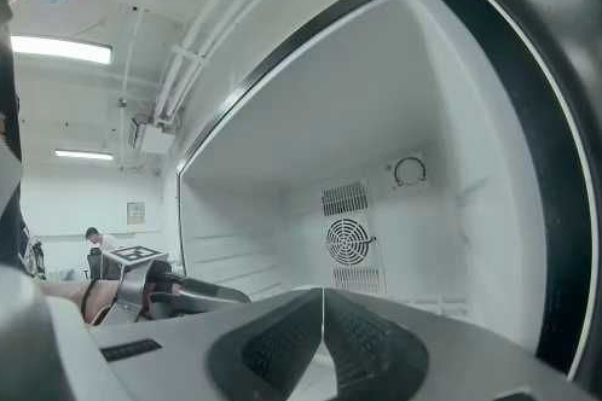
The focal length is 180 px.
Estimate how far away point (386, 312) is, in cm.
7.4
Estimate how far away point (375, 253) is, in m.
0.28
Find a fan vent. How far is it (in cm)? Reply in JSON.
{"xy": [351, 239], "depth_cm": 29.4}
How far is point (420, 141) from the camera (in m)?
0.23
